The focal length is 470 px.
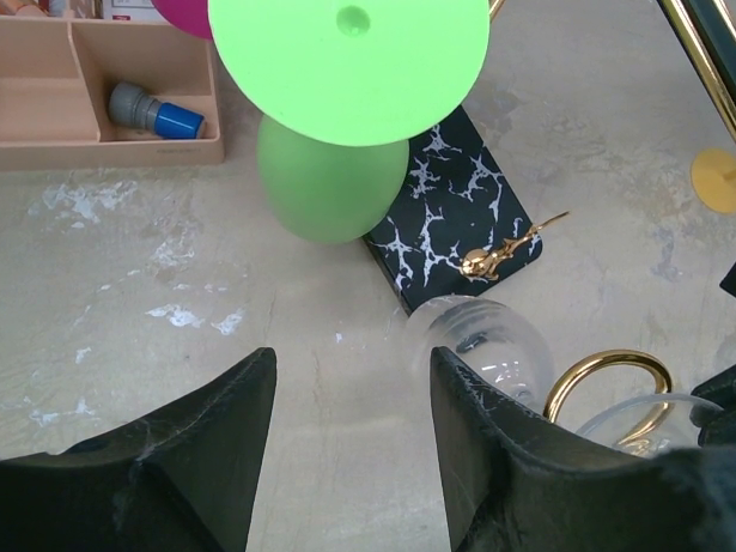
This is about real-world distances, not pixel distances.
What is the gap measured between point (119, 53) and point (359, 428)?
1.082ft

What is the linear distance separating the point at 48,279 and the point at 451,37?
351mm

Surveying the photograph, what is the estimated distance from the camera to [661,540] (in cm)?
3.7

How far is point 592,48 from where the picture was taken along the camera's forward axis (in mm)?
495

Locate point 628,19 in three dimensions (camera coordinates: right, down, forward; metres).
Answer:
(0.293, -0.288, 0.513)

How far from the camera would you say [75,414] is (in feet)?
1.104

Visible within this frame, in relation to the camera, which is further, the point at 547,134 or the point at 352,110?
the point at 547,134

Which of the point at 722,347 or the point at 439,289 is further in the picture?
the point at 722,347

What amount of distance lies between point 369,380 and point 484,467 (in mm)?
310

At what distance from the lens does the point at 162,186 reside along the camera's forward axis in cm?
37.7

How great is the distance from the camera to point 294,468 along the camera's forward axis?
0.361m

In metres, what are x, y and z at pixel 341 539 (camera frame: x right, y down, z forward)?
(-0.020, 0.205, 0.359)

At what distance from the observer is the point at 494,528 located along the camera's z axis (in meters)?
0.073

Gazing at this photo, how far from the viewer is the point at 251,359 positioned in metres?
0.130

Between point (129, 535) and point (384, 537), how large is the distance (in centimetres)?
35.4

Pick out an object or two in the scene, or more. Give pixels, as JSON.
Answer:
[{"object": "green glass", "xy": [330, 180]}, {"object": "rack", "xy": [705, 78]}]

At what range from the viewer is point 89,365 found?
0.344 metres
